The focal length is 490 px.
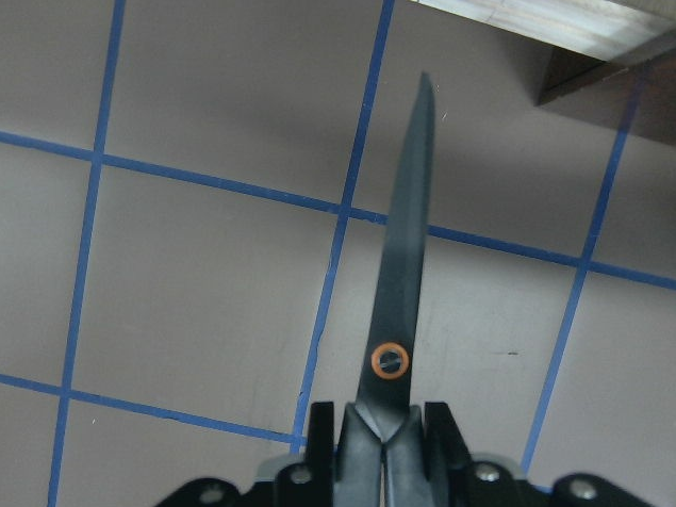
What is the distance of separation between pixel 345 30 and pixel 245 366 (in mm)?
337

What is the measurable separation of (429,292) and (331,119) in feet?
0.626

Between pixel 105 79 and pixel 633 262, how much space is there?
20.94 inches

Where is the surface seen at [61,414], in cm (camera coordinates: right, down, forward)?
(-28.6, 16.7, 50.9)

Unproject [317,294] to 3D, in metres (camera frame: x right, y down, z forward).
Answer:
(-0.020, 0.040, 0.486)

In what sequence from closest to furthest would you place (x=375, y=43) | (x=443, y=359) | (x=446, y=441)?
1. (x=446, y=441)
2. (x=375, y=43)
3. (x=443, y=359)

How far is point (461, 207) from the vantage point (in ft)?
1.544

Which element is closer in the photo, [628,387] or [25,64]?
[25,64]

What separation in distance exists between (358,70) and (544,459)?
1.419ft

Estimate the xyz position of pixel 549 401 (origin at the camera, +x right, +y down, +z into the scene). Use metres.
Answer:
(0.215, 0.150, 0.498)

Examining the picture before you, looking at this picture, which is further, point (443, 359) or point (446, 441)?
point (443, 359)

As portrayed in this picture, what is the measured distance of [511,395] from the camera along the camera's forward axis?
1.634 feet

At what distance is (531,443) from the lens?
506 millimetres

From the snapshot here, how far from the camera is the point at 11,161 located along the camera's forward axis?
1.545 ft

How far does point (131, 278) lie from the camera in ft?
1.596

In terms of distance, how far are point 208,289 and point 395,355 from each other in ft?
1.205

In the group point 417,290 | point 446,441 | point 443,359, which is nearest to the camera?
point 446,441

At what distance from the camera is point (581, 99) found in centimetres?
42.5

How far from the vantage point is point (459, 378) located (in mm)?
496

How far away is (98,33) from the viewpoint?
45.2 centimetres

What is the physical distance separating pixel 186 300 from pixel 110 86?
21.4 centimetres

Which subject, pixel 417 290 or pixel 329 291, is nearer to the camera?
pixel 417 290

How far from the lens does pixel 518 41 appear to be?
0.447m
